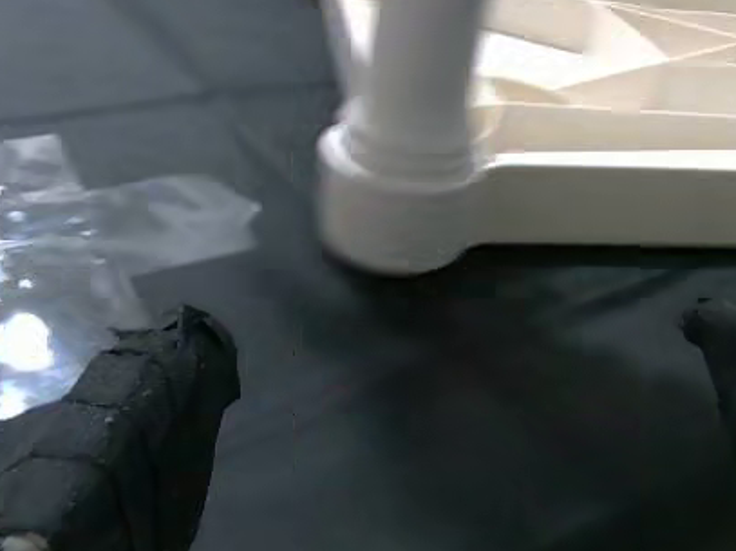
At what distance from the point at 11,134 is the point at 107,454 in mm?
292

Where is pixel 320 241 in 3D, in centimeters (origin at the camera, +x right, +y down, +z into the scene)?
(-1.7, -1.3, 26.8)

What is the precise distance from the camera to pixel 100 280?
23.7 cm

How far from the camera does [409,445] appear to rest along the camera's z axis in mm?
192

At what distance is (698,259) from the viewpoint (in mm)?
259

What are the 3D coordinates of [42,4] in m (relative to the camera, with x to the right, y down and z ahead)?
(-0.204, -0.170, 0.462)

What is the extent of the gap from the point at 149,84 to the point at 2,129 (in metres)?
0.082

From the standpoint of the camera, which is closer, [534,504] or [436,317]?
[534,504]

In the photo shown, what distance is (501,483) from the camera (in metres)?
0.184

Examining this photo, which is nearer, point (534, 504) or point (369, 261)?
point (534, 504)

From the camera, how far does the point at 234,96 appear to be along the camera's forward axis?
37.2 cm

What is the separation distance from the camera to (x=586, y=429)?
202 mm

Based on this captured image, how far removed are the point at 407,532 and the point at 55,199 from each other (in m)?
0.187

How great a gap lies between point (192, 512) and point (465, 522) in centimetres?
10.4

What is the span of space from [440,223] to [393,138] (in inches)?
1.29

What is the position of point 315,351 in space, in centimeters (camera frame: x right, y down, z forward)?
(-1.6, 2.3, 21.9)

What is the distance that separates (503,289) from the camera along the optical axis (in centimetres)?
25.0

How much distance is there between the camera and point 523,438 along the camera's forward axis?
0.648 ft

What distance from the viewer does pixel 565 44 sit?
0.391m

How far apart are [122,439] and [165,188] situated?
0.233 m
